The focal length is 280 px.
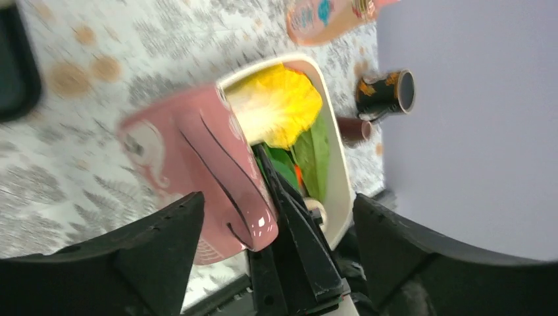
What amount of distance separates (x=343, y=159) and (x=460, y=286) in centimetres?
49.7

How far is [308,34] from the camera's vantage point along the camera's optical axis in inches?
20.02

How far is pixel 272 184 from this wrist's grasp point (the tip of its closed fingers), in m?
0.071

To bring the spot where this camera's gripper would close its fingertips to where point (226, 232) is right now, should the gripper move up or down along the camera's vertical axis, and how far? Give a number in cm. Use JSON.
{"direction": "down", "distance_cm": 3.0}

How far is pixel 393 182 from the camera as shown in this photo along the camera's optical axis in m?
0.912

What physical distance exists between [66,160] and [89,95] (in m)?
0.077

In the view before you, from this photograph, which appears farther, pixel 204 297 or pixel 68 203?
pixel 204 297

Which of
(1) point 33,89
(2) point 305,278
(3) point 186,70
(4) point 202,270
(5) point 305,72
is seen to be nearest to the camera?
(2) point 305,278

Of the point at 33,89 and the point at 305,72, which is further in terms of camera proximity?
the point at 305,72

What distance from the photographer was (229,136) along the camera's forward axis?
0.523 ft

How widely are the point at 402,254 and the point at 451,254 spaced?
0.061 ft

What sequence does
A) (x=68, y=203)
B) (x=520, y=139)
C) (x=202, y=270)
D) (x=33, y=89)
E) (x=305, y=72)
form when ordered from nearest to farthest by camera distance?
(x=33, y=89) < (x=68, y=203) < (x=202, y=270) < (x=305, y=72) < (x=520, y=139)

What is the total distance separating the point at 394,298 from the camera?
9.0 centimetres

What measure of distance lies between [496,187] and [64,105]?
0.894 metres

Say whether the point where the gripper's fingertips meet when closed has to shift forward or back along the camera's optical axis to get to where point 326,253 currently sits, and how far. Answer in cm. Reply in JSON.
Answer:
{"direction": "forward", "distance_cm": 6.1}

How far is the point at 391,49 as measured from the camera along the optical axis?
2.691 ft

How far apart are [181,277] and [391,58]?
87.3cm

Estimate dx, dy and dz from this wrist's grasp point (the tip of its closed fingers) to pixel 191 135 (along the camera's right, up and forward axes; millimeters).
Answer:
(-47, 33, 8)

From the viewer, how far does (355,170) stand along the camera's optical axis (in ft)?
2.409

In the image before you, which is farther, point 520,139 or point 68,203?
point 520,139

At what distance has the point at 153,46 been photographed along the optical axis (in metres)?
0.368

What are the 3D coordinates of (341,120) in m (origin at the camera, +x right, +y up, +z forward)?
(0.134, 0.090, 0.622)

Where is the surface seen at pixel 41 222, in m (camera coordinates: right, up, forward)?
(-0.255, -0.066, 0.299)

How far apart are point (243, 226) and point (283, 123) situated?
260 millimetres

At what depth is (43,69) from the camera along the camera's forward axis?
0.959 ft

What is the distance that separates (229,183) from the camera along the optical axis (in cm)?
16.7

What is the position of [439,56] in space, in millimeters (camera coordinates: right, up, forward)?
(418, 276, 738)
